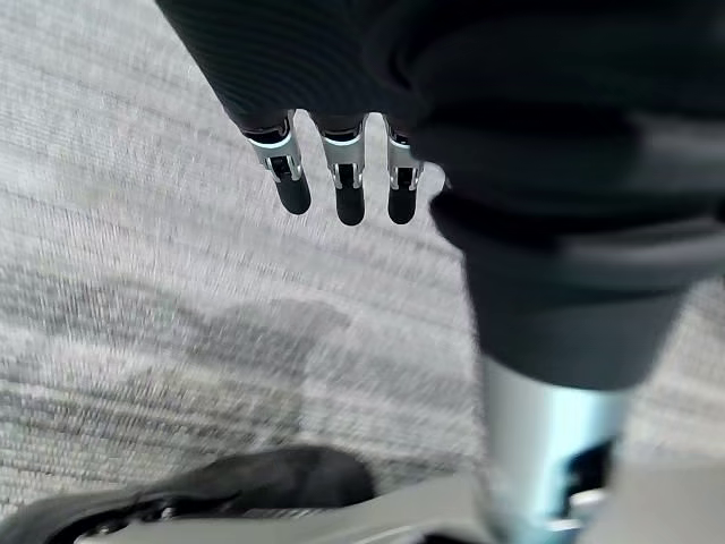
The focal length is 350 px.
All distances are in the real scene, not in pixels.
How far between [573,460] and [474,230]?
63mm

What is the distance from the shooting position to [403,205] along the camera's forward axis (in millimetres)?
186

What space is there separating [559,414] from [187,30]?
0.109 meters

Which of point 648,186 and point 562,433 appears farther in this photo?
point 562,433

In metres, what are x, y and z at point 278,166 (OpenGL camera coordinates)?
(-0.037, 0.051, -0.144)

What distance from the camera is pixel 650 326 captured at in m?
0.064

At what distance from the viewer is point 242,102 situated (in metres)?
0.087

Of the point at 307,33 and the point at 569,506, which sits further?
the point at 569,506

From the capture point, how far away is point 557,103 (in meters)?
0.047

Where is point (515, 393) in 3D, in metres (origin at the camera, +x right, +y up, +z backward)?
(0.033, -0.023, -0.081)

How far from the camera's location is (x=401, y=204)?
185mm

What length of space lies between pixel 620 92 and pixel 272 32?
58 millimetres

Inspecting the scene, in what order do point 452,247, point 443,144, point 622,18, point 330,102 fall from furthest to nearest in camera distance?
point 452,247 > point 330,102 > point 443,144 > point 622,18

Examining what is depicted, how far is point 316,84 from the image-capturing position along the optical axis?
0.076 metres

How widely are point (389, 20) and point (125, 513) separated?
24.6 cm

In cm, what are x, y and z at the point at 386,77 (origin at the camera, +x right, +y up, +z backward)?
(0.3, 3.8, -6.2)

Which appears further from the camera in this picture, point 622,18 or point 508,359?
point 508,359

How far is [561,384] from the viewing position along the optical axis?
7.5cm

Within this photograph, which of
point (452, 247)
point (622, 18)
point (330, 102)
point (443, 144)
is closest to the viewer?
point (622, 18)

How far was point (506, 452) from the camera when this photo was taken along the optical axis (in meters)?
0.092

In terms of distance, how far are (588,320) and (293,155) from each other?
121 mm

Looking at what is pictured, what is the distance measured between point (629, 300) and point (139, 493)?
9.65 inches

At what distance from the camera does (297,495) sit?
0.746 ft
